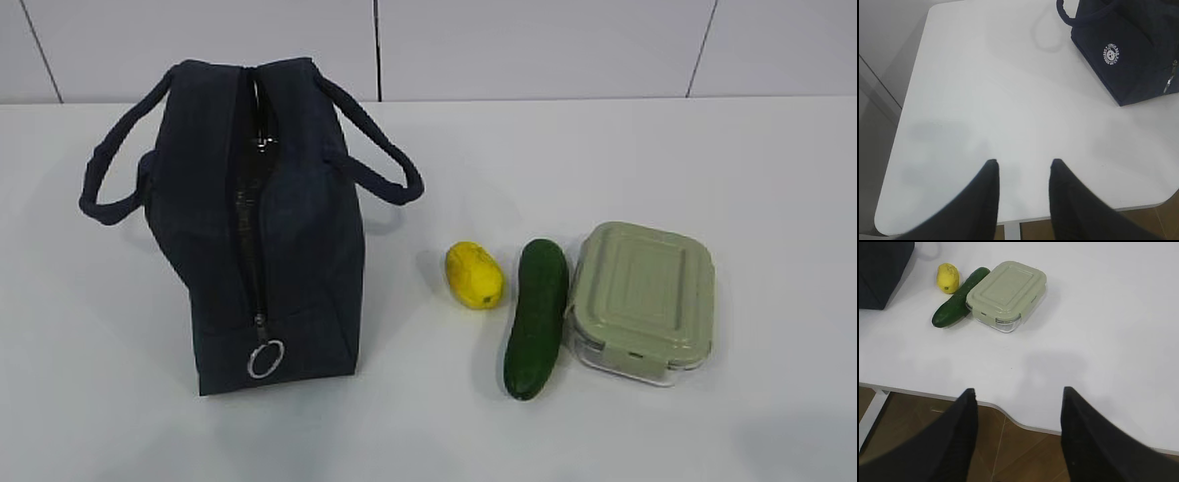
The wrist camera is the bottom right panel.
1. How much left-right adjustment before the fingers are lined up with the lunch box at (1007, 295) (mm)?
left 11
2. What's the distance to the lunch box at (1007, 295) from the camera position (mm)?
410
